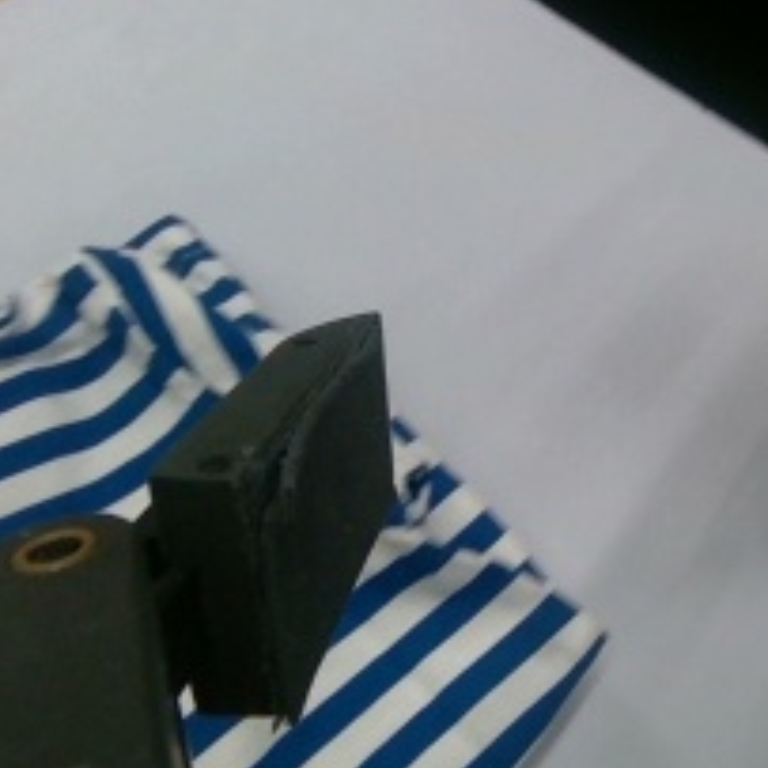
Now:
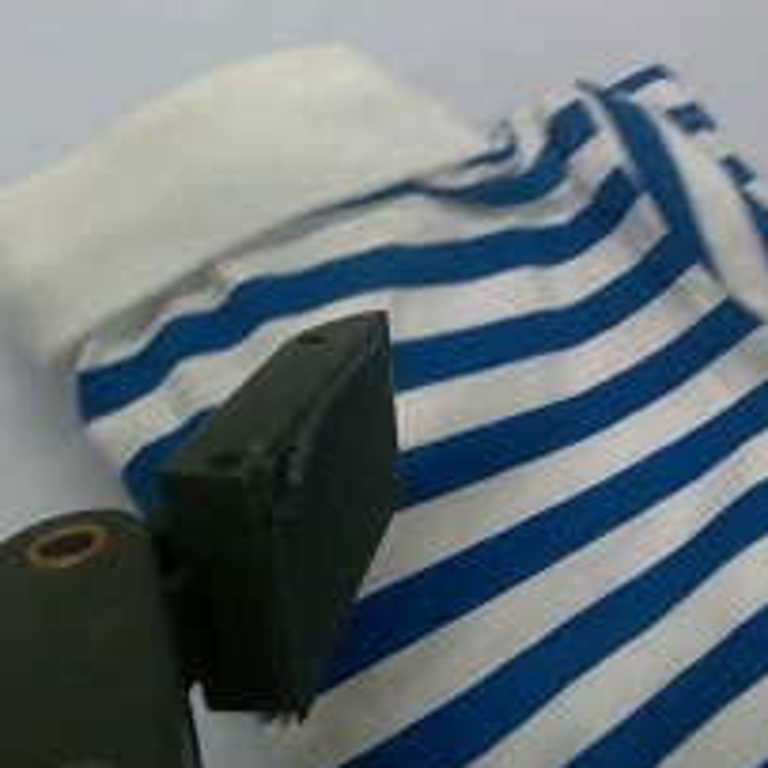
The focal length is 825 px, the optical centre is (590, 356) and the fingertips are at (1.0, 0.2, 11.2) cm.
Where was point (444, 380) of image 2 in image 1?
out of view
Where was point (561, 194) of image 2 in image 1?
[72, 336]
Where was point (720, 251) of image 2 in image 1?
[194, 356]
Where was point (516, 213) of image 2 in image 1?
[30, 359]
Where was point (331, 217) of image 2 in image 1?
out of view
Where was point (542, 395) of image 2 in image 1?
[58, 487]
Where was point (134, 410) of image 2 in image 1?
out of view
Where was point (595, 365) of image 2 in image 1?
[112, 455]
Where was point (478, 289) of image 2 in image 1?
out of view
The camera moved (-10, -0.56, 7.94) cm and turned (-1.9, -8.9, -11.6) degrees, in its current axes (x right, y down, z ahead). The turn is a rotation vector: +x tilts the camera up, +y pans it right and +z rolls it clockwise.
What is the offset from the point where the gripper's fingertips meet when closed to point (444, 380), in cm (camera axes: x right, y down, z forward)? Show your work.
In image 1: out of view, so can't triangulate
Depth by eye ≈ 14.3 cm
Right of the camera = (x − centre x) × depth / focal length = (444 − 590) × 14.3 / 825 = -2.5 cm
Down from the camera = (y − centre y) × depth / focal length = (380 − 356) × 14.3 / 825 = 0.4 cm
From the fingertips = (right, down, depth) − fingertips = (-2.5, 0.4, 14.3) − (1.0, 0.2, 11.2) = (-3.5, 0.2, 3.1) cm
Between the fingers? no
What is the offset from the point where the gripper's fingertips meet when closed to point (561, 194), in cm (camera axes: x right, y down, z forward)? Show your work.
In image 1: (72, 336)
Lens distortion: small
Corrected for the turn = (72, 336) rotated by (1.9, 8.9, 11.6) degrees = (250, 228)
Disparity in x = 250 − 561 = -311 px
Pixels from centre = 250 − 590 = -340 px
Depth = (focal length × move right − pixels from centre × move ahead) / disparity = (825 × (-10) − (-340) × 7.94) / (-311) = (-8250 − (-2699.6)) / (-311) = -5550.4 / (-311) = 17.8 cm
Right of the camera = (x − centre x) × depth / focal length = (561 − 590) × 17.8 / 825 = -0.6 cm
Down from the camera = (y − centre y) × depth / focal length = (194 − 356) × 17.8 / 825 = -3.5 cm
From the fingertips = (right, down, depth) − fingertips = (-0.6, -3.5, 17.8) − (1.0, 0.2, 11.2) = (-1.6, -3.7, 6.6) cm
Between the fingers? no
